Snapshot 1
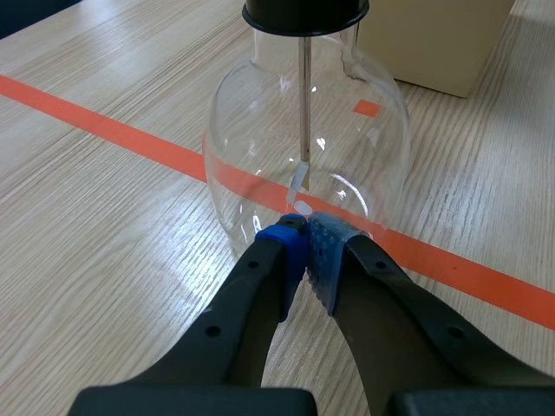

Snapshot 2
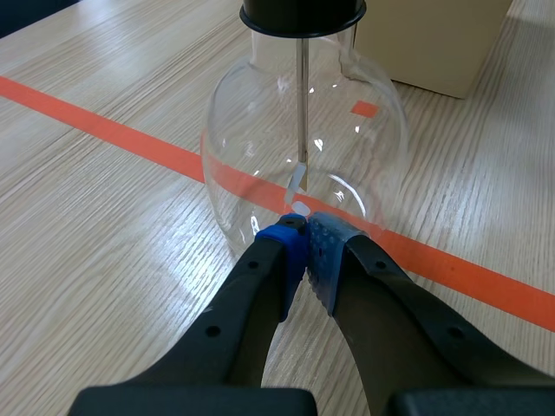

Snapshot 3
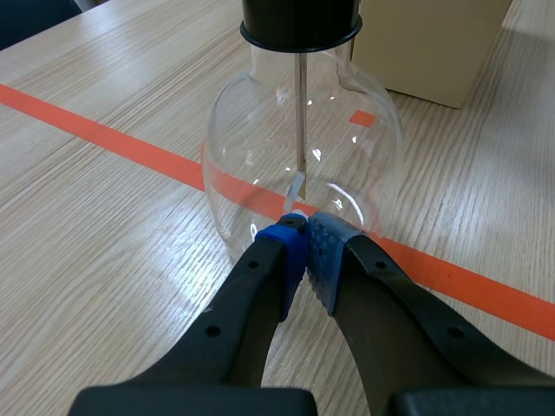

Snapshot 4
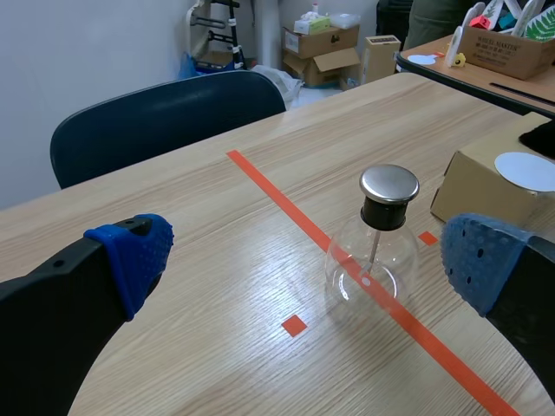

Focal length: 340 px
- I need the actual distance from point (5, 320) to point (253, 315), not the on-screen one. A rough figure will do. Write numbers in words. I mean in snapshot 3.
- Seventeen centimetres.
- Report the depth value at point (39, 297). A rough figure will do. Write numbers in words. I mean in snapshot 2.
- Eighteen centimetres.
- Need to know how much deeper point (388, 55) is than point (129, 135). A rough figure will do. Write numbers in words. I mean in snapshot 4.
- One hundred twenty-five centimetres.
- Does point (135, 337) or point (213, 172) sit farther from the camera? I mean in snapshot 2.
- Point (213, 172).
